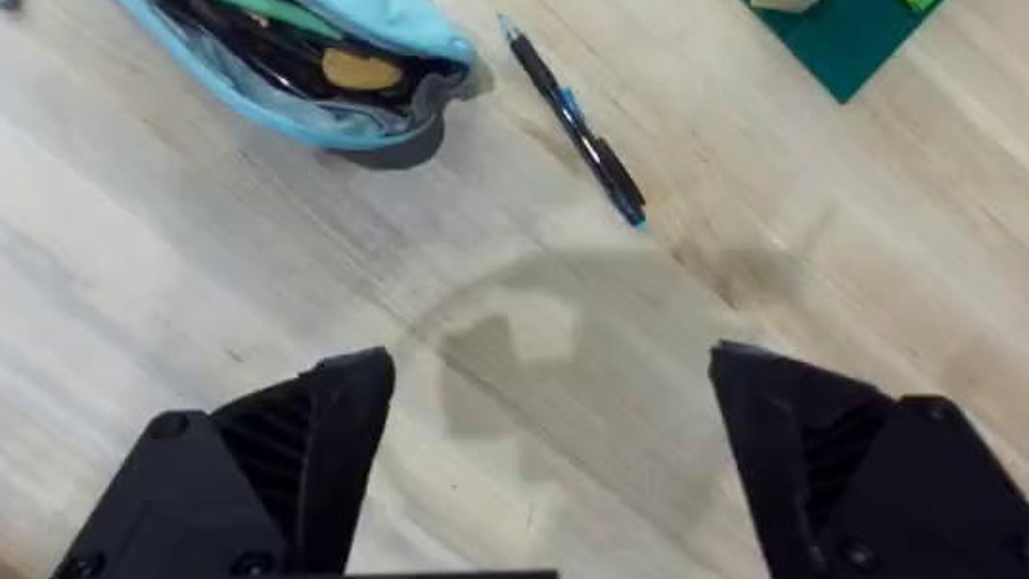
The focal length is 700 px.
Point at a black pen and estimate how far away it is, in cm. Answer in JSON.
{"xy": [612, 177], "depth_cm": 40.9}
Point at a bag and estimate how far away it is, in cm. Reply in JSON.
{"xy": [382, 129], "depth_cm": 35.2}
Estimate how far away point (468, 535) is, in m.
0.43
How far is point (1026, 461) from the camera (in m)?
0.45
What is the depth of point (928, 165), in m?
0.43
